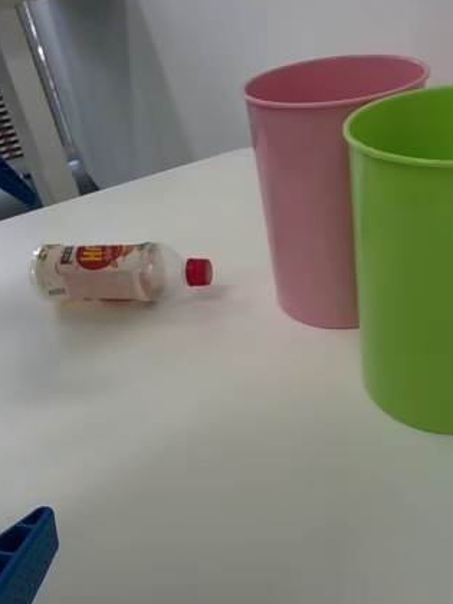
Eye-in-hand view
the surface at (151, 66)/the surface at (315, 563) farther from lens	the surface at (151, 66)
distance between the surface at (307, 230) and the surface at (246, 486)	8.5 in
the surface at (282, 229) → the bottle at (111, 272) length	7.9 in
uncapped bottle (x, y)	not found
